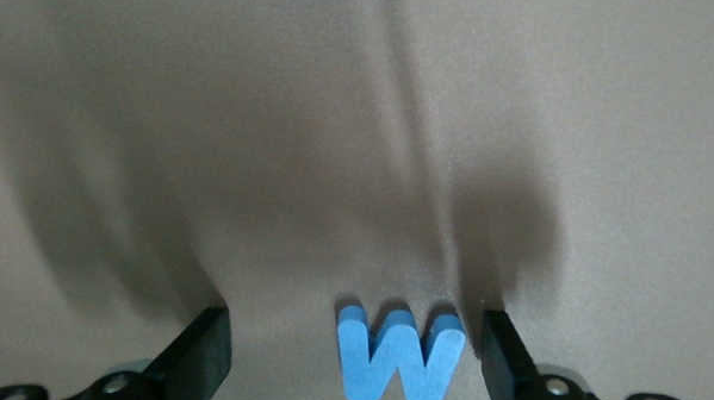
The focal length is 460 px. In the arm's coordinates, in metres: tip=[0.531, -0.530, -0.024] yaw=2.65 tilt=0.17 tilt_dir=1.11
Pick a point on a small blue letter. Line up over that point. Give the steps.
Small blue letter: at (370, 358)
Spot straight below the gripper: (356, 336)
Gap right in the image ≈ 0.006 m
Gap up in the image ≈ 0.008 m, ignoring height (the point only appears below the landing spot because of the viewpoint)
Image right, in the arm's axes = (cos(yaw), sin(yaw)) = (cos(2.65), sin(2.65)) = (-0.882, 0.472)
Image up, in the arm's axes = (-sin(yaw), cos(yaw)) = (-0.472, -0.882)
Move = gap right * image right + gap up * image up = 0.006 * (-0.882, 0.472) + 0.008 * (-0.472, -0.882) = (-0.009, -0.004) m
New position = tip + move = (0.531, -0.530) + (-0.009, -0.004) = (0.522, -0.534) m
Distance to move = sqrt((-0.009)^2 + (-0.004)^2) = 0.010 m
Lined up already (within 0.02 m)? 0.010 < 0.02, so yes
